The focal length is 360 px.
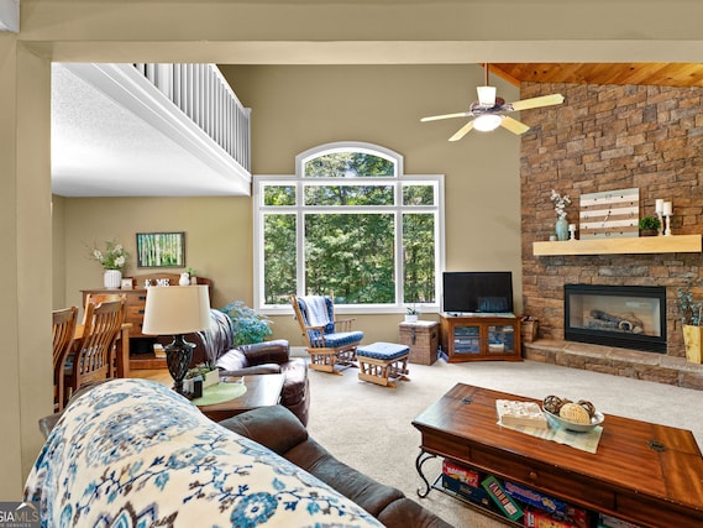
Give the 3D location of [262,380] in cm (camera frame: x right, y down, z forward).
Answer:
(-60, 79, 245)

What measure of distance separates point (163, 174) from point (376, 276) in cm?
308

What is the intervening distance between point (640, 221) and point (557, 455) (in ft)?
12.1

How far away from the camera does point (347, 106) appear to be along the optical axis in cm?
538

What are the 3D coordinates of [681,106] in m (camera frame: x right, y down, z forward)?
(3.72, -1.77, 3.99)

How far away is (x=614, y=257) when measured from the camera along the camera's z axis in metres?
4.49

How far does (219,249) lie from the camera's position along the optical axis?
523cm

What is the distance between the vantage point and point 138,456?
2.09 feet

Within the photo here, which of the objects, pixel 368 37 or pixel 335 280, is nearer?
pixel 368 37

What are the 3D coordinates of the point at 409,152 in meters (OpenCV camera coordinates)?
(0.87, -1.66, 5.36)

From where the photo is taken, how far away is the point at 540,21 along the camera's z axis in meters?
1.47

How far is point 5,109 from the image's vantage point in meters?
1.45

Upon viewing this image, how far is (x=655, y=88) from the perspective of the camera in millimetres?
4134

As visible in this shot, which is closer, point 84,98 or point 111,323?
point 84,98

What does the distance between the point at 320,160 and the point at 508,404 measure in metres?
4.30

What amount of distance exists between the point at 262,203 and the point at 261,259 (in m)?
0.82

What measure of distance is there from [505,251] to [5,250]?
5286 millimetres

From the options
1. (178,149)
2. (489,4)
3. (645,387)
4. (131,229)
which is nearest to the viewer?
(489,4)

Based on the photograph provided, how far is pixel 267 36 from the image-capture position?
1504 millimetres

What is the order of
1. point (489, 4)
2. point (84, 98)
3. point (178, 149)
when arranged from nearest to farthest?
point (489, 4), point (84, 98), point (178, 149)

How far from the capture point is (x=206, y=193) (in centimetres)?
499

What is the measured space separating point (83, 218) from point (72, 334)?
10.6ft

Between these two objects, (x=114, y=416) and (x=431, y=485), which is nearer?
(x=114, y=416)
